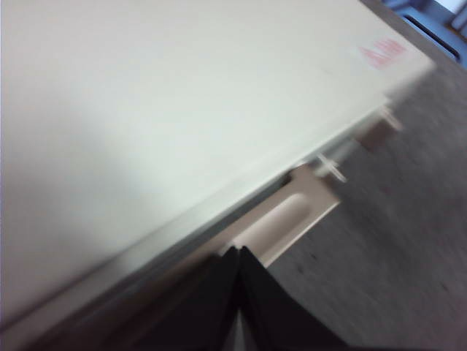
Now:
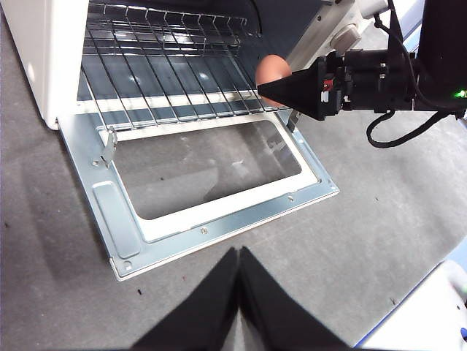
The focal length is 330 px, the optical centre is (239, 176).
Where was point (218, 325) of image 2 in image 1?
on the gripper
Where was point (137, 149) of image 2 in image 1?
out of view
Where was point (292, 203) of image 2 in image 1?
out of view
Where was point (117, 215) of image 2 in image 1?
out of view
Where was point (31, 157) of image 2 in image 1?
out of view
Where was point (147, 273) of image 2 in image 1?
out of view
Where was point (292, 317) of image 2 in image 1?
on the gripper
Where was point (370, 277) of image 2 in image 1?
out of view
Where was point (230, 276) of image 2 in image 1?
on the gripper
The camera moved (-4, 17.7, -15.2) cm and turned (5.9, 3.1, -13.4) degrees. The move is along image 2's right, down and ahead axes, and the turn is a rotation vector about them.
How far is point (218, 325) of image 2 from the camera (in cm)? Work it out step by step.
Match in image 1: it moves with the camera, so can't triangulate
Estimated depth ≈ 8.1 cm
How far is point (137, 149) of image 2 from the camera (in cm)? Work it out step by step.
Match in image 1: out of view, so can't triangulate
Estimated depth ≈ 37.6 cm
